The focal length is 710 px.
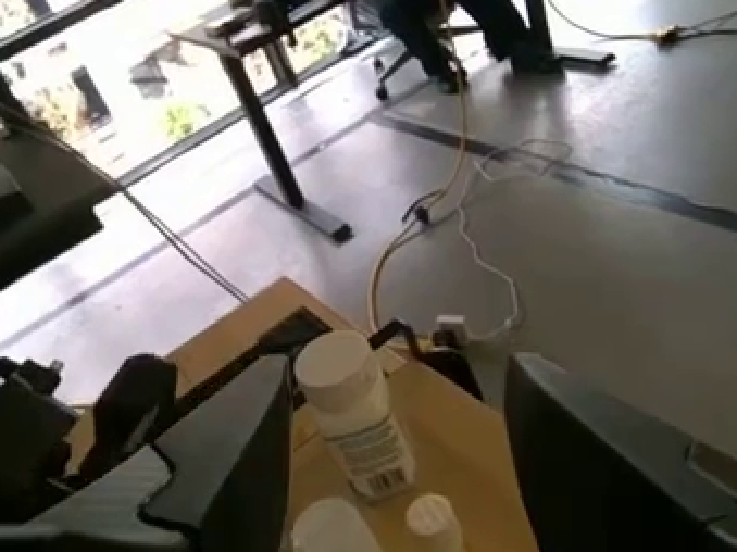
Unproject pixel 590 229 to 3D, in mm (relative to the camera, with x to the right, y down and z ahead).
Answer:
(677, -144, 2178)

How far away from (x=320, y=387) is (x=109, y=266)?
295.8 centimetres

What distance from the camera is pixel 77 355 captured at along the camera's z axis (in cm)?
256.5

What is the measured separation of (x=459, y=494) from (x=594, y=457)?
298 millimetres

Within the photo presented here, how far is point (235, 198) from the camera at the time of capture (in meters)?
3.202

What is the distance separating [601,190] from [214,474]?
2396 millimetres

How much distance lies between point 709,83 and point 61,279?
2.791m

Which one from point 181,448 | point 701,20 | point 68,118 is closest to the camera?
point 181,448

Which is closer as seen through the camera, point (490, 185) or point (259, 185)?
point (490, 185)

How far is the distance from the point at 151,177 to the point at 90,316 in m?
1.168

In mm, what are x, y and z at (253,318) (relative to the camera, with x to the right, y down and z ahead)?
(-134, 49, 813)

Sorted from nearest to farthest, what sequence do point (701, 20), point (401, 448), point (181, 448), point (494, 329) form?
point (181, 448) → point (401, 448) → point (494, 329) → point (701, 20)

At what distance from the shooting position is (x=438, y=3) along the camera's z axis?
10.269 ft

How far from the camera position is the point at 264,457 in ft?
0.264

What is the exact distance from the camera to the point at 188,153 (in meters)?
3.777

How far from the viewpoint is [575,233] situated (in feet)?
7.163

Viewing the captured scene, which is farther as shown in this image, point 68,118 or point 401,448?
point 68,118

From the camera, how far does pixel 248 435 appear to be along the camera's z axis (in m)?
0.076

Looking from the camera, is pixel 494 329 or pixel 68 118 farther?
pixel 68 118

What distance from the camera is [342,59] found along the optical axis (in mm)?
4066

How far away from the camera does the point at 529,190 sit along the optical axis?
8.071 feet

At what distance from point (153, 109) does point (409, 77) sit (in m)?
1.344

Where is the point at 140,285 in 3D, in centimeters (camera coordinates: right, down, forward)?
(-93.4, 3.9, 283.4)
